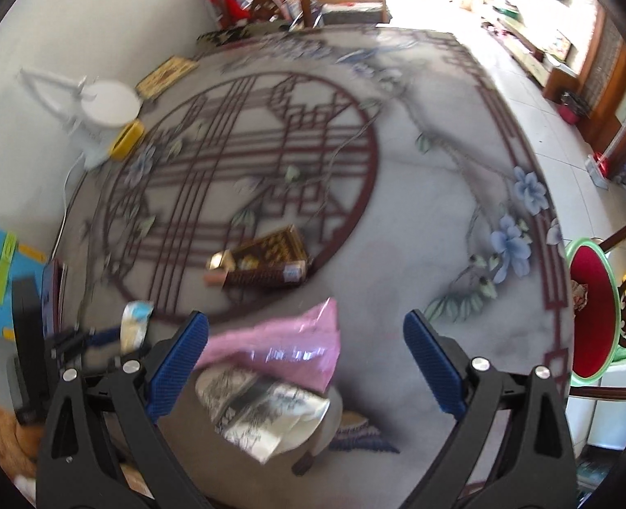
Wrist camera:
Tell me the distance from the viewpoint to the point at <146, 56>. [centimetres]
I'd estimate 47.9 centimetres.
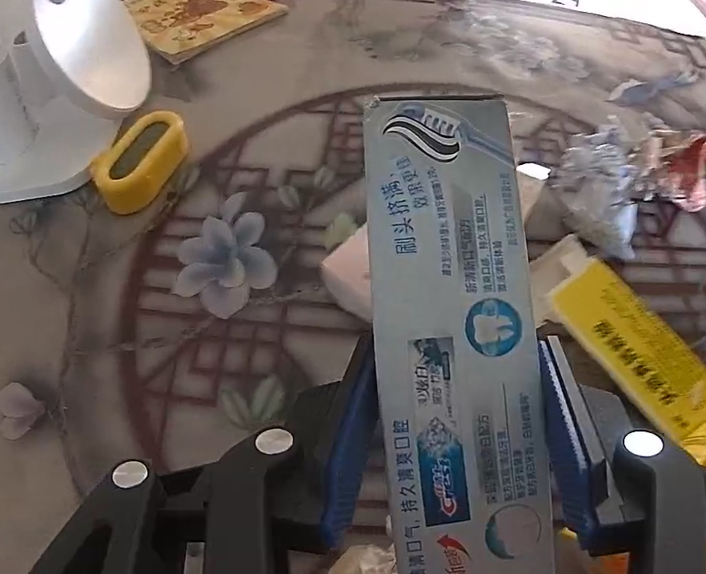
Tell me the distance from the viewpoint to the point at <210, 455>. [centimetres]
I'd estimate 24.1 centimetres.
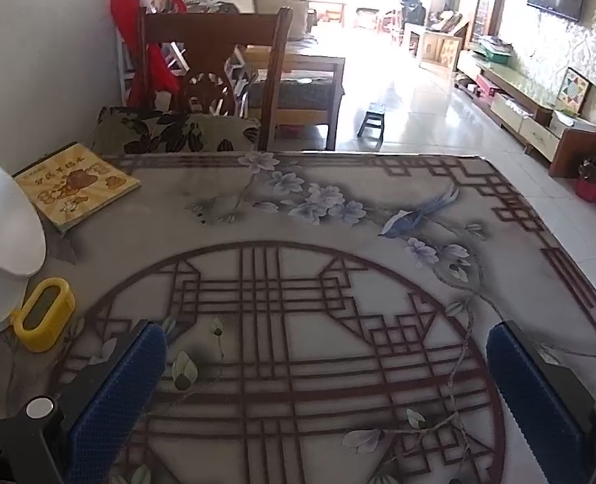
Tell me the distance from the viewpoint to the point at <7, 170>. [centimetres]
I'd estimate 55.0 centimetres.
